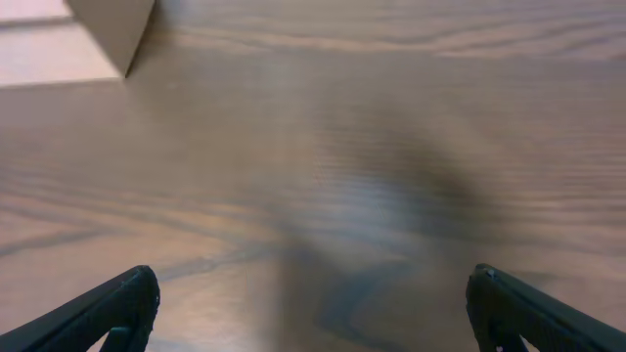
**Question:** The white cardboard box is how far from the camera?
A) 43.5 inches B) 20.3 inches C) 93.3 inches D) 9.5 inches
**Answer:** D) 9.5 inches

